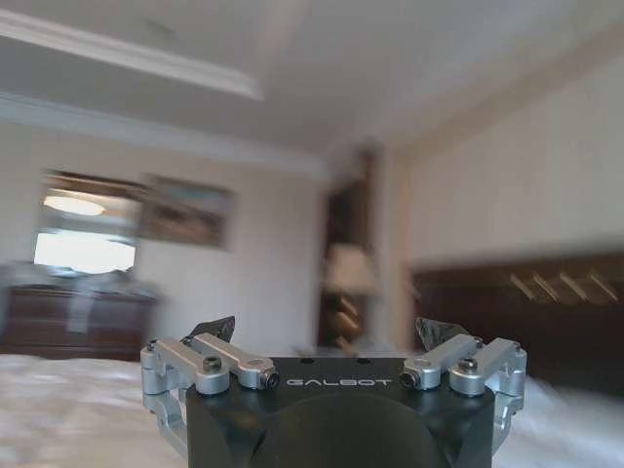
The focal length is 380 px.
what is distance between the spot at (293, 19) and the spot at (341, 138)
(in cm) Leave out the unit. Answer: 161.6
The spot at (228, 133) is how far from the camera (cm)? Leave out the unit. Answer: 374.1
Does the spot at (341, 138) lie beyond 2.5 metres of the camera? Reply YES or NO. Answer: YES
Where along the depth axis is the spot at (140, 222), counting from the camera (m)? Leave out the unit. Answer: 3.508
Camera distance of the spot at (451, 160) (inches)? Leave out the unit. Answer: 86.0
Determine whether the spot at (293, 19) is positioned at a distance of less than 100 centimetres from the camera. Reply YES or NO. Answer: NO
